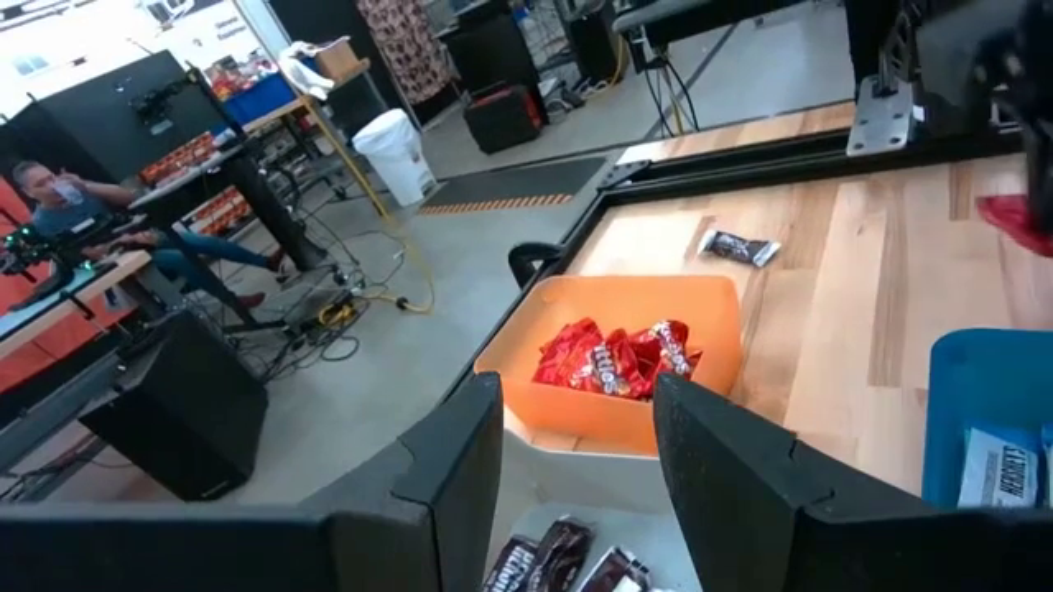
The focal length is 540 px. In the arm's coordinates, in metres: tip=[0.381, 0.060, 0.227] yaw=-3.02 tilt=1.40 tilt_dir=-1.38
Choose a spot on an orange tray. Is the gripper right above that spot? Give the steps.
Orange tray: at (617, 425)
Going straight down, the gripper lands: below the image
Gap right in the image ≈ -0.025 m
Gap up in the image ≈ 0.178 m
Image right, in the arm's axes = (cos(yaw), sin(yaw)) = (cos(-3.02), sin(-3.02)) = (-0.993, -0.121)
Image up, in the arm's axes = (-sin(yaw), cos(yaw)) = (0.121, -0.993)
Move = gap right × image right + gap up × image up = -0.025 × (-0.993, -0.121) + 0.178 × (0.121, -0.993) = (0.046, -0.174) m
Target = tip + move = (0.381, 0.060) + (0.046, -0.174) = (0.427, -0.114) m
Distance to move = √(0.046² + (-0.174)²) = 0.180 m
Lined up (within 0.02 m)? 0.180 ≥ 0.02, so no
